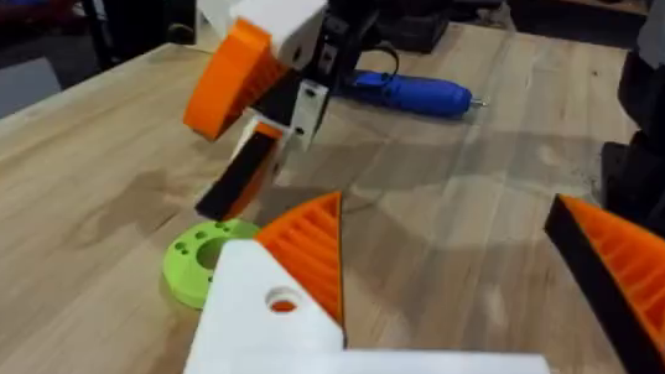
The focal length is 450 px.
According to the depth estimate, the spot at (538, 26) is 172.1 cm from the camera.
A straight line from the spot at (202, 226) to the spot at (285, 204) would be 8.9 cm long.
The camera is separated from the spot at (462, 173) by 50.4 cm.
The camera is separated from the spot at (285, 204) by 45.1 cm.
